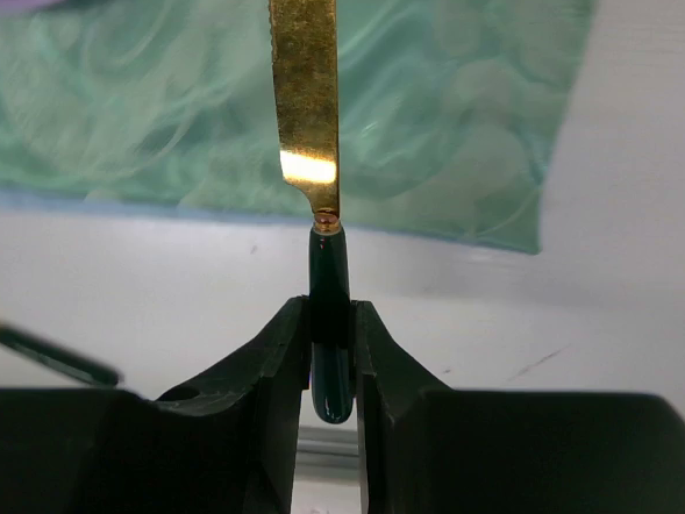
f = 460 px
> What's the length of the vector from the gold knife near <305, 80> to the surface at <230, 508>, in inches? Just the number.
3
> What's the length of the vector from the surface at <513, 362> to the surface at <419, 33>, in inches? Just the number.
8
> What's the length of the vector from the surface at <541, 262> to the surface at <286, 362>, in inches? Just the number.
8
